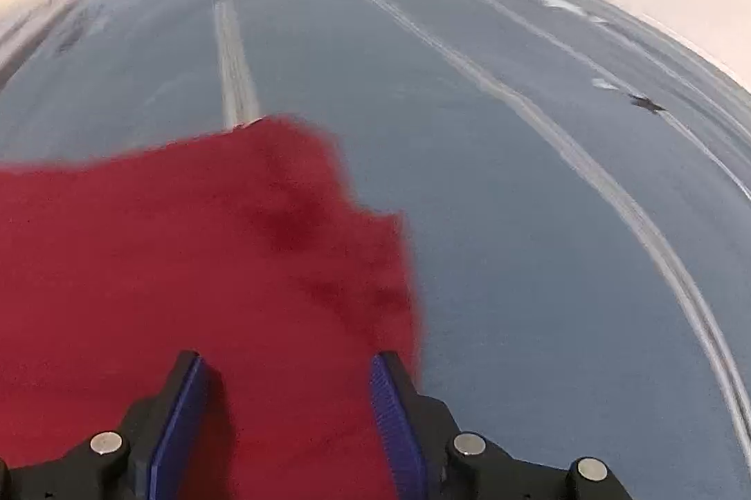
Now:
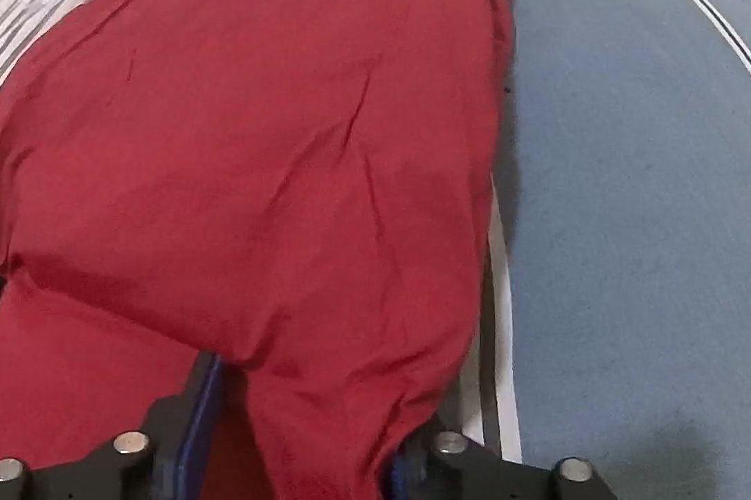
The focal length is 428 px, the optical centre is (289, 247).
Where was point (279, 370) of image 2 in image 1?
moved
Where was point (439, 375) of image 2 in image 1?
moved
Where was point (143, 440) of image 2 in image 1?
on the gripper
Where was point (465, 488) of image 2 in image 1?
on the gripper
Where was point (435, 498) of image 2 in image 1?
on the gripper
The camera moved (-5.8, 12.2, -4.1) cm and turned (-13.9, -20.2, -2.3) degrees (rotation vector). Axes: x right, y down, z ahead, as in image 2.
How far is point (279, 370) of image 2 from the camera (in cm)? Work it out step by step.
Same point in image 1: it moved, so can't triangulate
Depth by eye ≈ 10.3 cm
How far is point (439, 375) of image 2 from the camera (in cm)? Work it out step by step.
Same point in image 1: it moved, so can't triangulate
Depth by eye ≈ 8.7 cm
